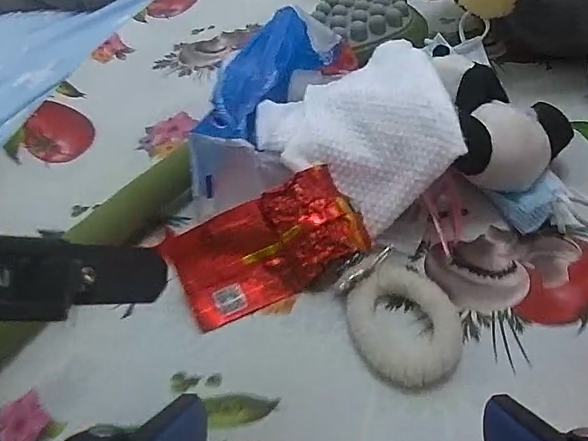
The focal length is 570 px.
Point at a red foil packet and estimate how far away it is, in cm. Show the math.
Pixel: (271, 246)
Edges: (184, 291), (352, 208)
Apparent span = sqrt((352 - 184)**2 + (291 - 208)**2) = 187 px
True span ~ 10.2 cm
Depth = focal length * true span / apparent span = 570 * 10.2 / 187 = 31.1 cm
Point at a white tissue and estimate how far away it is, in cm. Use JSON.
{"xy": [383, 130], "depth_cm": 30.5}
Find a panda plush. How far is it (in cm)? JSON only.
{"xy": [507, 138], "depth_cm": 30.0}
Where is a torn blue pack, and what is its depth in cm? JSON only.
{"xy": [260, 69], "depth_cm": 35.1}
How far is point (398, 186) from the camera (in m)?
0.300
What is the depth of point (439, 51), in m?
0.346
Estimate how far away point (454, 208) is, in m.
0.330
